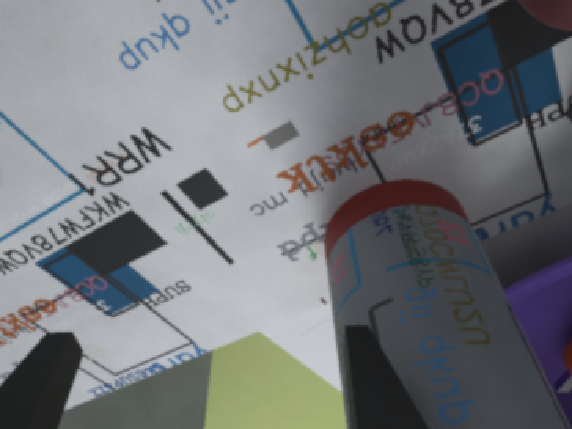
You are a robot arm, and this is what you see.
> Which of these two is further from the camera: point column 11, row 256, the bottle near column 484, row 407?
Point column 11, row 256
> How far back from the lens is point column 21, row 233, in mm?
Roughly 179 mm
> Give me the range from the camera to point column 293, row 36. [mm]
Roughly 137 mm
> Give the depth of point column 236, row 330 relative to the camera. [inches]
Roughly 8.6 in
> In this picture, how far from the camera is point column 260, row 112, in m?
Roughly 0.151 m
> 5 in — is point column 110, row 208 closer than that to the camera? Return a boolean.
False
